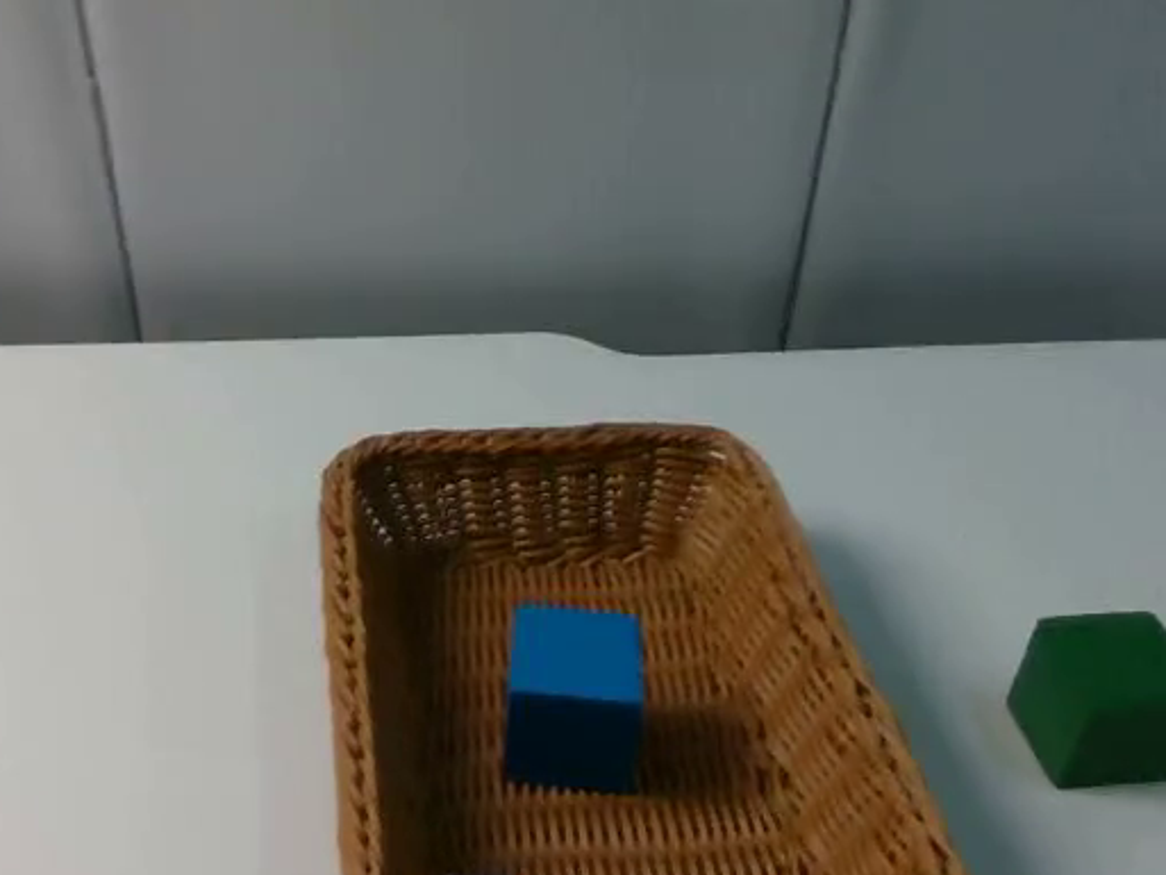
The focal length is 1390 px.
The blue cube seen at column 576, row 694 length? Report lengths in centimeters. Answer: 6.9 cm
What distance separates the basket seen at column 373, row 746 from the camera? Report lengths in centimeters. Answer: 48.9 cm
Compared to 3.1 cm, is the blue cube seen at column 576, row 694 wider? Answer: yep
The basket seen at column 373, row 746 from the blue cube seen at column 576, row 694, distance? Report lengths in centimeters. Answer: 7.7 cm
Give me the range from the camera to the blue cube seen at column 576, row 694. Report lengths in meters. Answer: 0.509 m
